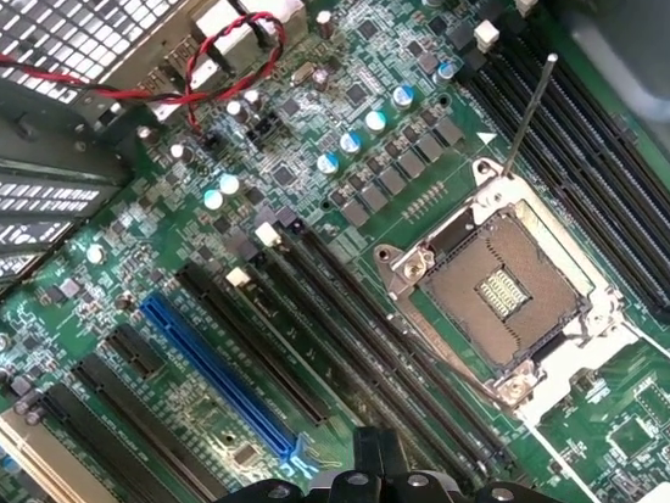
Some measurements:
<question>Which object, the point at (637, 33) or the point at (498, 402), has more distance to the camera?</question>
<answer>point at (498, 402)</answer>
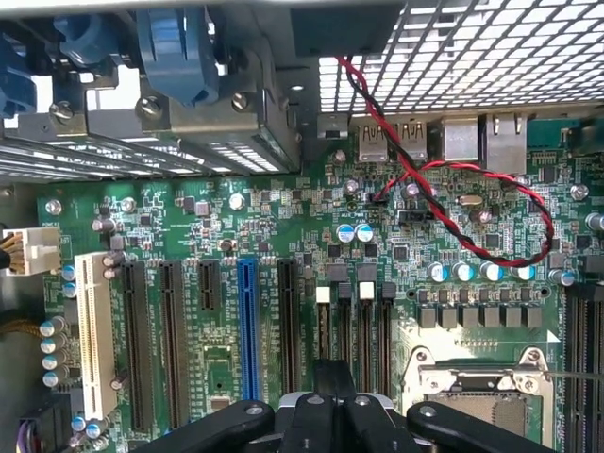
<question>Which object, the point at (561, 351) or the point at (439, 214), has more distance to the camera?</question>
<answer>point at (561, 351)</answer>
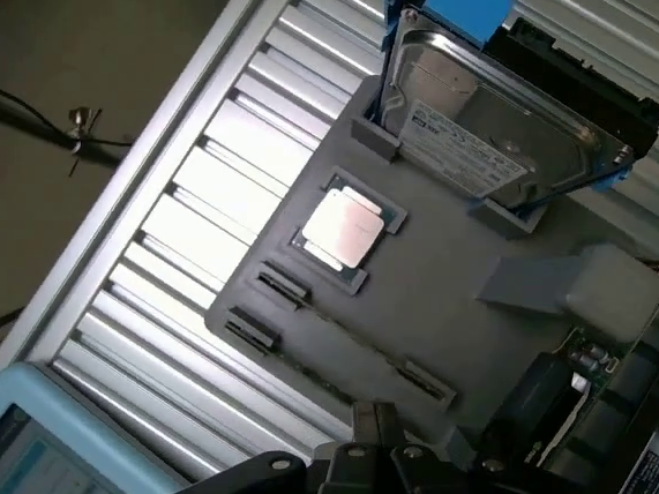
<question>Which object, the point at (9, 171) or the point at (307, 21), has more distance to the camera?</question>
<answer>point at (9, 171)</answer>
